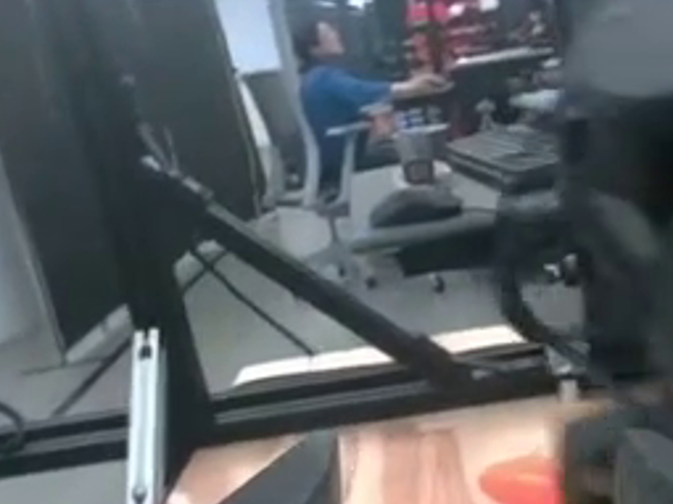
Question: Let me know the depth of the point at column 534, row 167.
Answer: around 110 cm

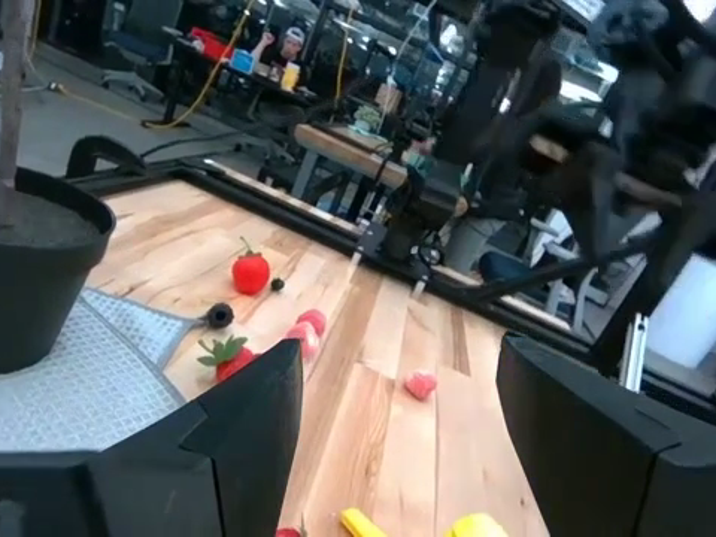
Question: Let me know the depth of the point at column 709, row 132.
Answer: around 32 cm

